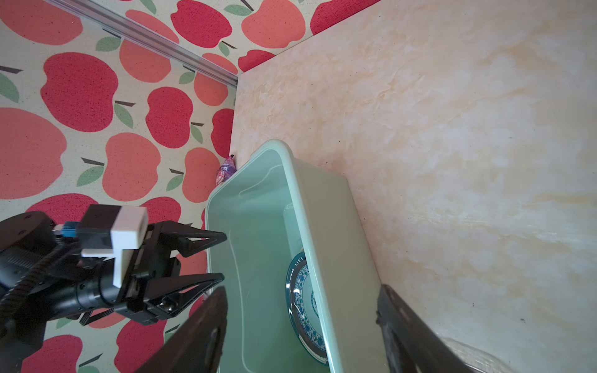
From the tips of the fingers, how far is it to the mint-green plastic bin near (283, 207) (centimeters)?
43.6 cm

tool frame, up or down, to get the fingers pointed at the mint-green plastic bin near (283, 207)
down

